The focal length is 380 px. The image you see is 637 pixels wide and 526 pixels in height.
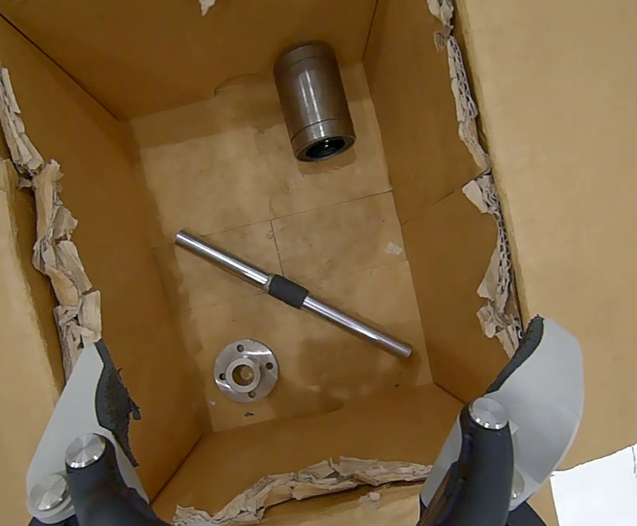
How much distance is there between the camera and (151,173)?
347 millimetres

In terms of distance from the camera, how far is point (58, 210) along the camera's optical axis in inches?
8.23

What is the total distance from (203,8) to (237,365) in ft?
0.84

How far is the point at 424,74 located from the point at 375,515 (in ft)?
0.86

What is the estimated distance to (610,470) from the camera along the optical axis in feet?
1.07

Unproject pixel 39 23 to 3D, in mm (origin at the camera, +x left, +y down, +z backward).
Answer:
(164, -140, -225)

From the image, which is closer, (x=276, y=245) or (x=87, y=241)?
(x=87, y=241)

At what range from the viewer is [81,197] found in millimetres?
248

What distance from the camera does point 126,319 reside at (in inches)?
10.31

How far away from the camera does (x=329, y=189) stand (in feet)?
1.14

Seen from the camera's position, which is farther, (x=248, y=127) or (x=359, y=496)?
(x=248, y=127)

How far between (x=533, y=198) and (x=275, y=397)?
0.26m

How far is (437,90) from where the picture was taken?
230mm

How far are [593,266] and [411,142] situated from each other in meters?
0.15

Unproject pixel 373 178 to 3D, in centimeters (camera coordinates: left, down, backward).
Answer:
(-4.6, -7.5, -34.9)

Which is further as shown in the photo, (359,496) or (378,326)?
(378,326)

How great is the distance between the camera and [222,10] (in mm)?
254

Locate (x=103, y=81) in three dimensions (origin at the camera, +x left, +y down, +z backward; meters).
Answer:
(0.162, -0.135, -0.291)

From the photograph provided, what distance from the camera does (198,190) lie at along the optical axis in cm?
34.6

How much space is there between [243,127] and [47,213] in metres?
0.19

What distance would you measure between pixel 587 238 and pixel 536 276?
35mm
